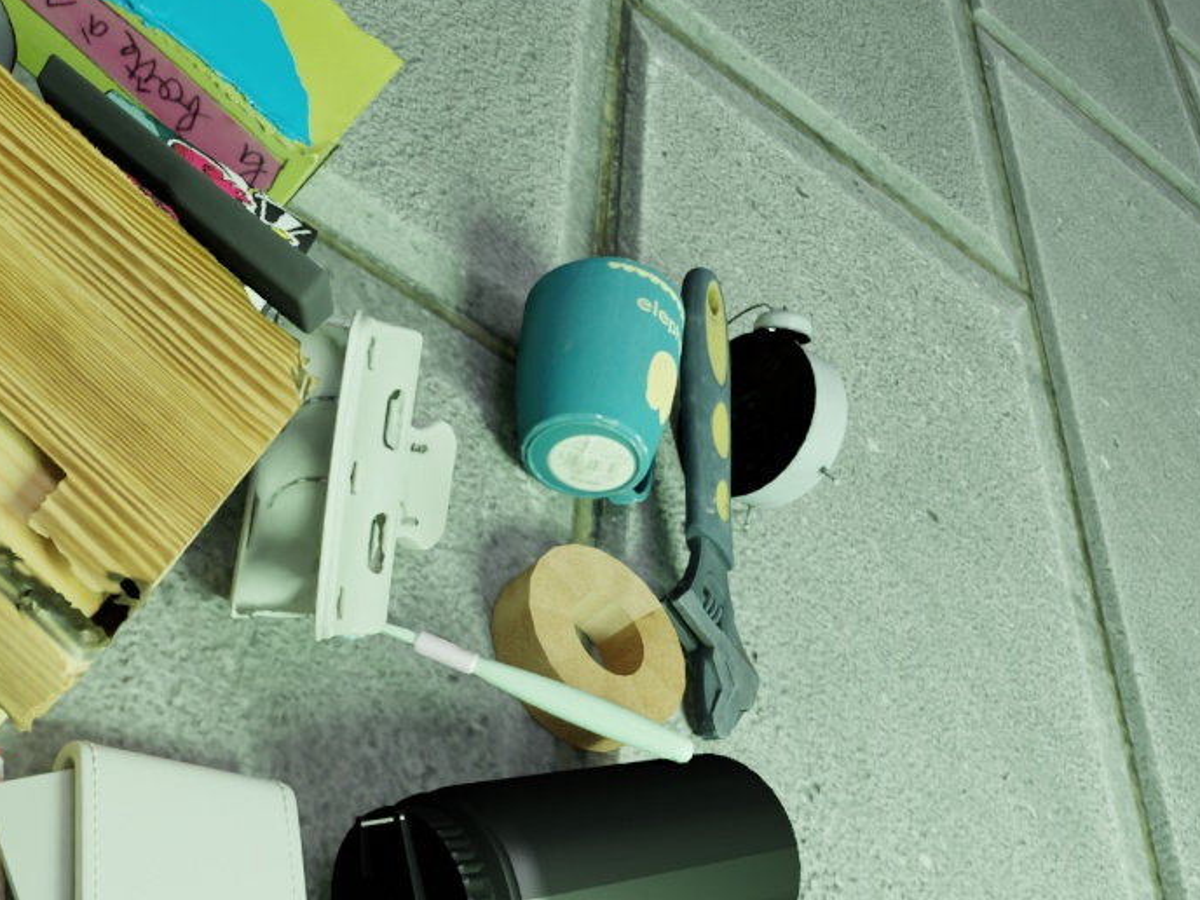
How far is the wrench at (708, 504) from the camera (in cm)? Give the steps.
Edges: (684, 278), (723, 739)
Actual size parallel to the image plane ≈ 24.1 cm
Size in the image = sqrt((723 - 684)^2 + (739 - 278)^2) = 463 px
Focal length ≈ 1600 px
Distance = focal length * actual size / size in the image = 1600 * 24.1 / 463 = 83.3 cm
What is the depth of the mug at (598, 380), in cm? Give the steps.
Edges: (610, 257), (583, 497)
Actual size parallel to the image plane ≈ 12.4 cm
Size in the image = sqrt((610 - 583)^2 + (497 - 257)^2) = 242 px
Distance = focal length * actual size / size in the image = 1600 * 12.4 / 242 = 82.0 cm
